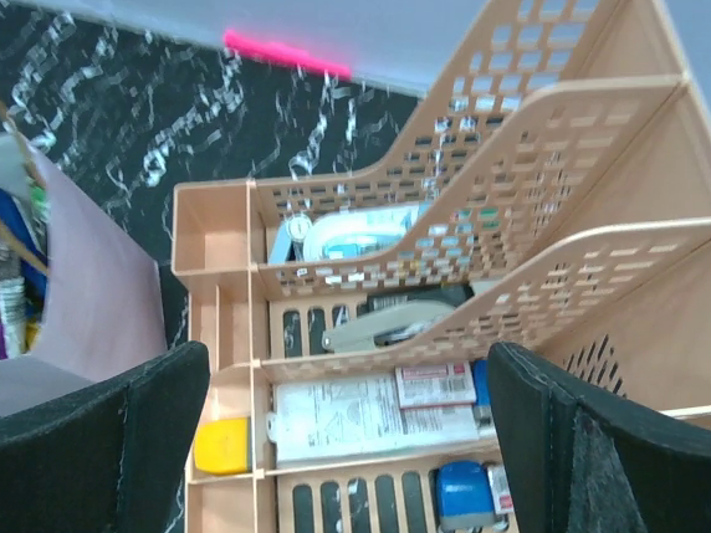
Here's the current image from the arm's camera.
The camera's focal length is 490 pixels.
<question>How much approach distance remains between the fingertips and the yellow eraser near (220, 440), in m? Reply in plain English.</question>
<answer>The forward offset of the yellow eraser near (220, 440) from the gripper's fingertips along the approach axis is 0.076m.</answer>
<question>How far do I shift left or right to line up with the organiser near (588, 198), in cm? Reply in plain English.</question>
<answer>The off-center distance of the organiser near (588, 198) from the gripper centerline is 16.2cm to the right.</answer>
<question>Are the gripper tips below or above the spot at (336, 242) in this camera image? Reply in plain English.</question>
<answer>The gripper tips appear below the spot at (336, 242) in the camera image.</answer>
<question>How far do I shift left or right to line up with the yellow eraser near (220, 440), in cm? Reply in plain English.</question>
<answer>The off-center distance of the yellow eraser near (220, 440) from the gripper centerline is 11.2cm to the left.</answer>
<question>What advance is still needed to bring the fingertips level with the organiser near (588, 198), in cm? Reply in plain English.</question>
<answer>The organiser near (588, 198) lies ahead of the gripper tips, along the gripper axis, by 18.6cm.</answer>
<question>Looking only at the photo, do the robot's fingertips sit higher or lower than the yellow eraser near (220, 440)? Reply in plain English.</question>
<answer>The robot's fingertips are higher in the photo.</answer>
